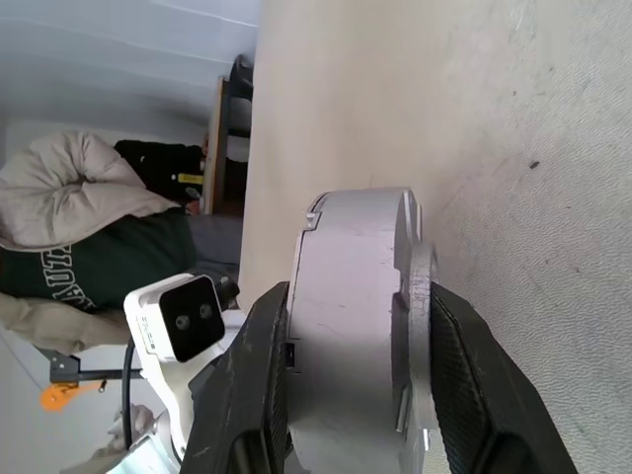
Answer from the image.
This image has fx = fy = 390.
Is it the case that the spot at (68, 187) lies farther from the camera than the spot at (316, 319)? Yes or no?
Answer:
Yes
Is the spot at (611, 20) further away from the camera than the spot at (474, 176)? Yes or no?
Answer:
No
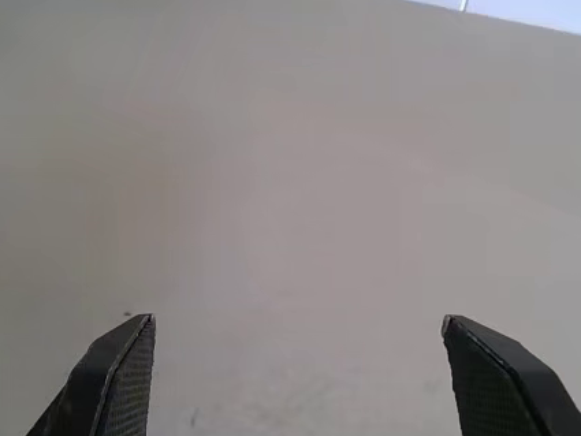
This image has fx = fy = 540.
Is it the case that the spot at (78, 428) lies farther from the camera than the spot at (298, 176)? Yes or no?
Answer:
No
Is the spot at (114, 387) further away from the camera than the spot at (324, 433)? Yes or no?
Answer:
No
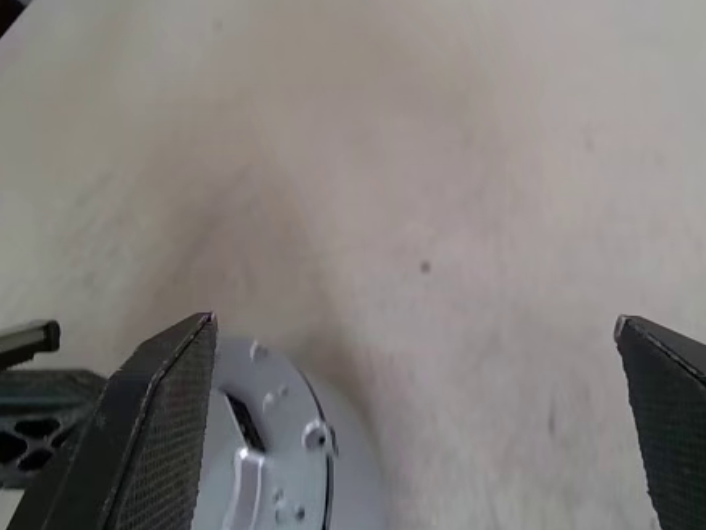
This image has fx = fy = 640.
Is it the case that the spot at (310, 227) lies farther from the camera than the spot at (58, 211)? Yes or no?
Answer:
No
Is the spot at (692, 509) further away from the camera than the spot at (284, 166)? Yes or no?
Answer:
No
